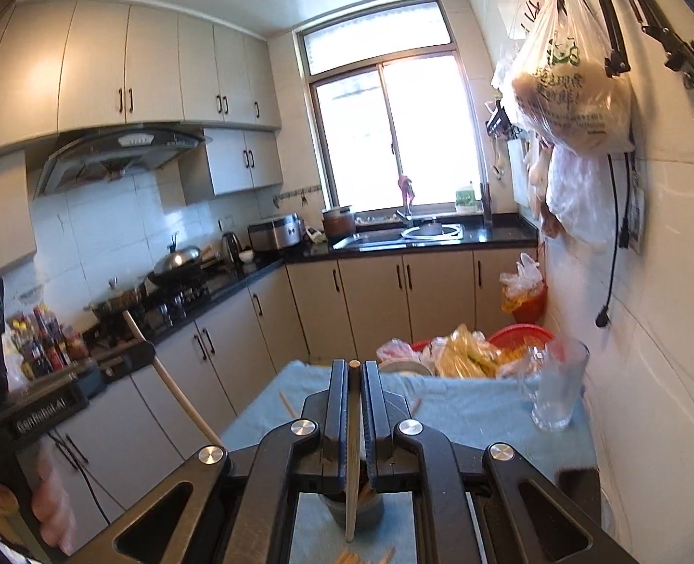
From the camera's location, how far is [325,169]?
2116 millimetres

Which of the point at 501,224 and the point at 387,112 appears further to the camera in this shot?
the point at 387,112

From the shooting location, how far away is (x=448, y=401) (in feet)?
1.724

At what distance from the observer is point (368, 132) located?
1952 millimetres

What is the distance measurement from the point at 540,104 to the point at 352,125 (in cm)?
186.0

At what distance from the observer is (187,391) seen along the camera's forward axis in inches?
42.12

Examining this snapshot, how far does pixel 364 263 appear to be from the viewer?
1.592 meters

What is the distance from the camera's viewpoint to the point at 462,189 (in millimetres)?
1778

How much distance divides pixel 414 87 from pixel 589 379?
197.0cm

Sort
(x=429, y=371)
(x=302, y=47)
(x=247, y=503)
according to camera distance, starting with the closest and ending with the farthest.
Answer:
(x=247, y=503) → (x=429, y=371) → (x=302, y=47)

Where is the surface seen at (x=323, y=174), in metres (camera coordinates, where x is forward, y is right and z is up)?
(2.097, -0.177, 0.796)

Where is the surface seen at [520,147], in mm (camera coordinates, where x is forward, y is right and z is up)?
(1176, 857, 675)

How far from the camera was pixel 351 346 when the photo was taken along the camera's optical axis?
1838 millimetres

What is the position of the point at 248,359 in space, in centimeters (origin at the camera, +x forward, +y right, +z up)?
(143.8, -51.4, -39.7)

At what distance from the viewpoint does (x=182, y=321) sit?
3.566 feet

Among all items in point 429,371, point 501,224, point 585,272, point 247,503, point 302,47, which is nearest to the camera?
point 247,503

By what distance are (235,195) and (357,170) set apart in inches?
37.28

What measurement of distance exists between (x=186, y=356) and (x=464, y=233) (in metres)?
1.490

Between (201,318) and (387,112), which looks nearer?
(201,318)

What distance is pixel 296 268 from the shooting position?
5.801ft

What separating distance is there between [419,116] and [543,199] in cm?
135.3

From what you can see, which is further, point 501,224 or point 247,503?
point 501,224

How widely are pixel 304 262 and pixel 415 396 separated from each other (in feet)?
4.194
